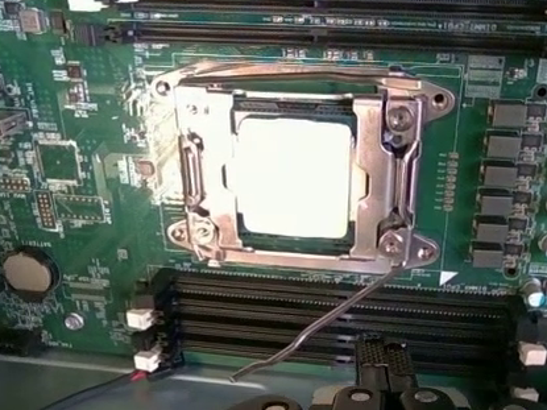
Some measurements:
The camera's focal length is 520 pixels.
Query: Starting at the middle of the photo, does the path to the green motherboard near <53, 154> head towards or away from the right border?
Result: away from
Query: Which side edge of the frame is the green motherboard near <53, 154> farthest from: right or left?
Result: right
